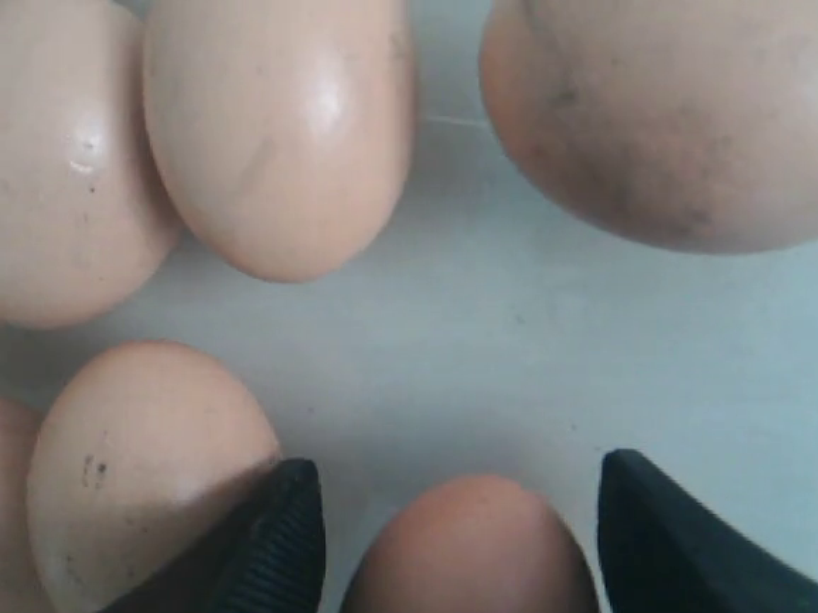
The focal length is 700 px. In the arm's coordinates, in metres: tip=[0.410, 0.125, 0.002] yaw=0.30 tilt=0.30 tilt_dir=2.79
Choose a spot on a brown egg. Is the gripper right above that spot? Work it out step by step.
Brown egg: pixel (473, 588)
Where the gripper would land: (459, 507)
Gap right in the image ≈ 0.007 m
Gap up in the image ≈ 0.000 m
Image right, in the arm's axes = (cos(yaw), sin(yaw)) = (cos(0.30), sin(0.30)) = (0.955, 0.296)
Image up, in the arm's axes = (-sin(yaw), cos(yaw)) = (-0.296, 0.955)
Move = gap right * image right + gap up * image up = 0.007 * (0.955, 0.296) + 0.000 * (-0.296, 0.955) = (0.007, 0.002) m
Goal = tip + move = (0.410, 0.125) + (0.007, 0.002) = (0.417, 0.127) m
Length of the move = sqrt(0.007^2 + 0.002^2) = 0.007 m
Lined up (within 0.02 m)? 0.007 < 0.02, so yes
